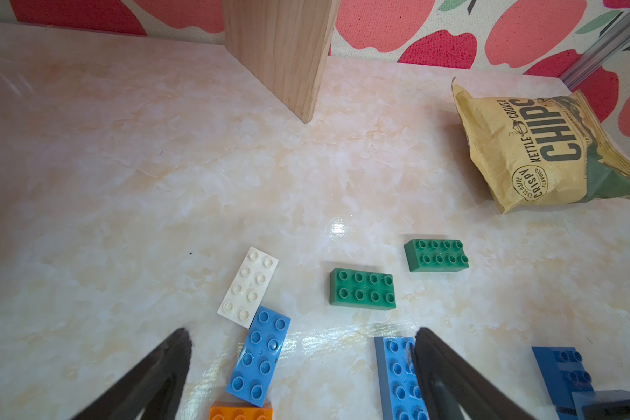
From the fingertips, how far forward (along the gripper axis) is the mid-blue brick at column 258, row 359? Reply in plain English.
Looks like 2.3 inches.
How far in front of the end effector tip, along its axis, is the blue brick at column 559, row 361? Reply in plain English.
About 3.2 inches along the axis.
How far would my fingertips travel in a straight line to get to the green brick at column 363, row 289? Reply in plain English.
I'd put it at 6.2 inches.
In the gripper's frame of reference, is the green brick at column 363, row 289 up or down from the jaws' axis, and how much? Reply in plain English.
It's 3.6 inches down in the gripper's frame.
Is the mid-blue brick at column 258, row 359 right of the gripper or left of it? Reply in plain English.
I'd say left.
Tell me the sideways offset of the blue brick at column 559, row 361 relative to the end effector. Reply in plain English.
Looks like 10.0 inches to the right.
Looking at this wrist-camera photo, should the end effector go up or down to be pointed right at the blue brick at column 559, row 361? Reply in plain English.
Go down.
